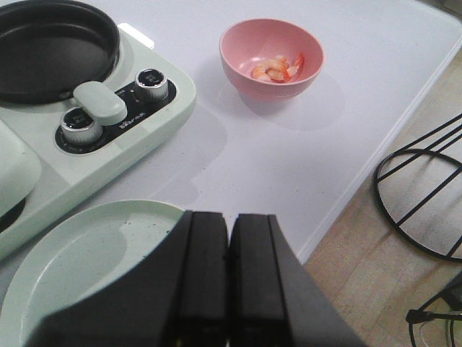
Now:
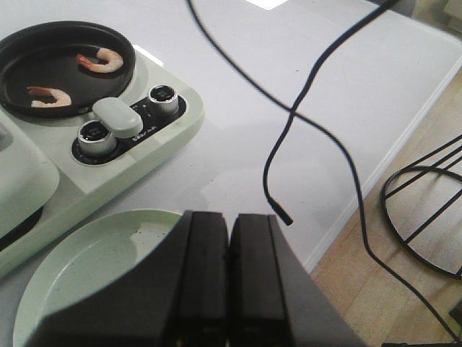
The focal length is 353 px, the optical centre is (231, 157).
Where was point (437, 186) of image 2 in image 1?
[429, 169]
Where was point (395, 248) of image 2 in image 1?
[386, 230]
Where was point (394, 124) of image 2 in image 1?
[391, 109]
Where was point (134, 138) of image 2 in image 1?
[122, 125]
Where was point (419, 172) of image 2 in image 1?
[412, 155]
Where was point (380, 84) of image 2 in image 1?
[376, 68]
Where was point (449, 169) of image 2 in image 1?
[442, 152]
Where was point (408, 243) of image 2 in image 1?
[400, 226]
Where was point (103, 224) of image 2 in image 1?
[90, 215]
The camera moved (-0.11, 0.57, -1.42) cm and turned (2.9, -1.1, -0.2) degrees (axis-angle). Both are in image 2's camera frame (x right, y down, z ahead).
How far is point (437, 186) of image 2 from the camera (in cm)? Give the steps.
In image 1: (429, 169)
Lens distortion: small
With the camera's turn undone = (429, 169) rotated by (-2.9, 1.1, 0.2) degrees = (439, 188)
Parallax in x = 439 − 437 = 2 px, too small to triangulate
Depth ≈ 145.0 cm
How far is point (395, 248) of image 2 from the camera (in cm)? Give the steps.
In image 1: (386, 230)
Lens distortion: small
With the camera's turn undone = (386, 230) rotated by (-2.9, 1.1, 0.2) degrees = (396, 250)
Parallax in y = 250 − 248 = 2 px, too small to triangulate
Depth ≈ 126.3 cm
